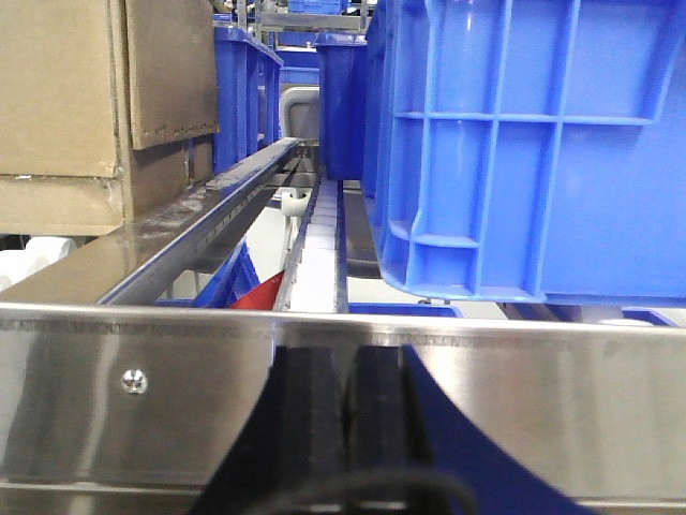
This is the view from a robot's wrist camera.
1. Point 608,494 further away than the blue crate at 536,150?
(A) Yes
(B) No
B
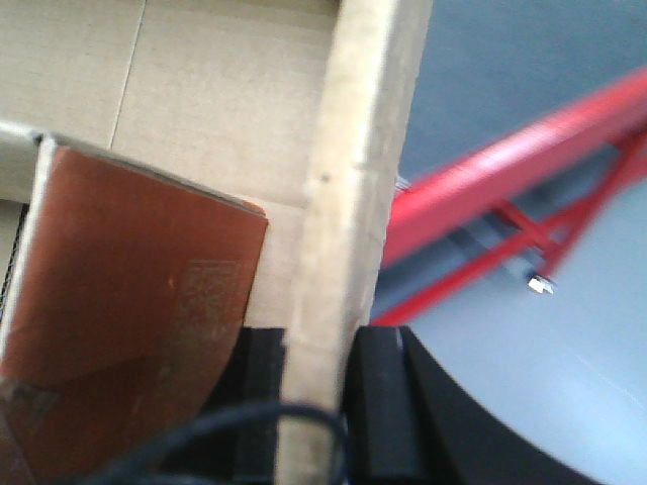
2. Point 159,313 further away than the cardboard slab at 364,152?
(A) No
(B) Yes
B
